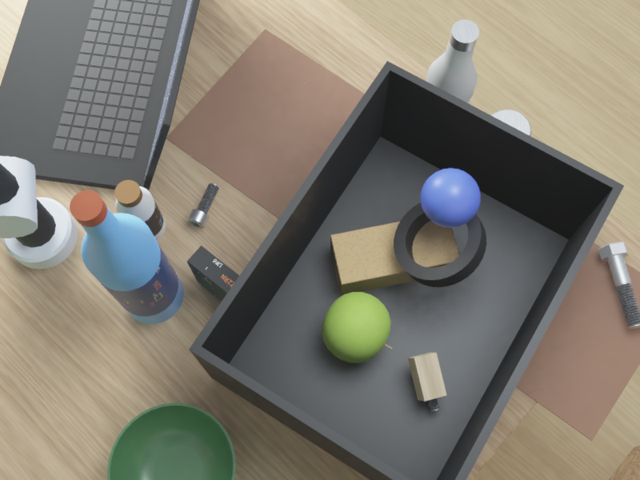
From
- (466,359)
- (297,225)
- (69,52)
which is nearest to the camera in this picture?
(297,225)

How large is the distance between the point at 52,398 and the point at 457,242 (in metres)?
0.540

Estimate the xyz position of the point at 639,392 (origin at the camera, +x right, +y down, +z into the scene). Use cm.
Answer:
(67.9, 32.4, 166.7)

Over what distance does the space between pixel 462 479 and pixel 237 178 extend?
0.495 metres

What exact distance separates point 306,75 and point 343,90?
5.6 cm

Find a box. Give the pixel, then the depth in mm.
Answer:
(378,258), 952 mm

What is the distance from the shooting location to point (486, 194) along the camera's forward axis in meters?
1.035

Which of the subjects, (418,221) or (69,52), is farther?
(69,52)

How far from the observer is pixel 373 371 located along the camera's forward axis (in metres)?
0.958

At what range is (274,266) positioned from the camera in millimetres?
906

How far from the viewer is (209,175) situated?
105.3cm

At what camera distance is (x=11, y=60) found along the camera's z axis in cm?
110.1

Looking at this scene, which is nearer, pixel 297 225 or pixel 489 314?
pixel 297 225

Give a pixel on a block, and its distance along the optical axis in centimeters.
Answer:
(427, 376), 90.8 centimeters

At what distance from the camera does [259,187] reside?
104.4 cm

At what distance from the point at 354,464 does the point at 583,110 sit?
132.5 cm

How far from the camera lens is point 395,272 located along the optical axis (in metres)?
0.946

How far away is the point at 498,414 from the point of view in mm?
775

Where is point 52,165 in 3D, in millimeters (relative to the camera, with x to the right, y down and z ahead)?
(-357, -100, 1046)
